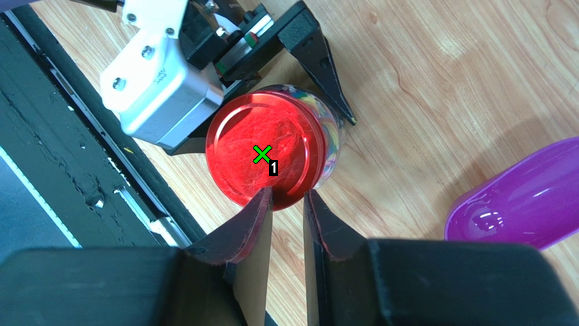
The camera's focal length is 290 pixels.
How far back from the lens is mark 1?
5.8 inches.
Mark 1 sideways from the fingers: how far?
Left 0.4 inches.
